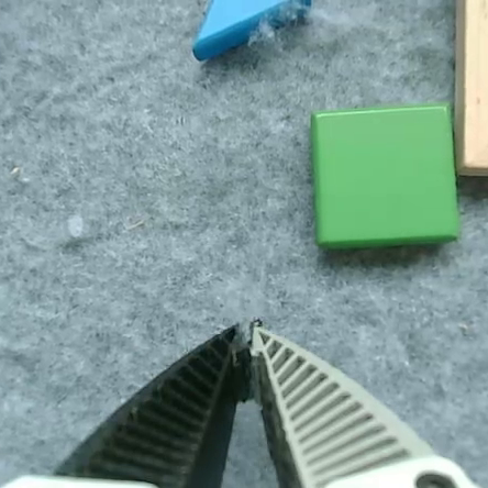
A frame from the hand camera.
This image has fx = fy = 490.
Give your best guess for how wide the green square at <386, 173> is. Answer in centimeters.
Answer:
3.6
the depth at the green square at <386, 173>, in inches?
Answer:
4.9
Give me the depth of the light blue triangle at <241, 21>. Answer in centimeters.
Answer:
13.1
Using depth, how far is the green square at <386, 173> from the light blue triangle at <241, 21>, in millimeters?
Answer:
55
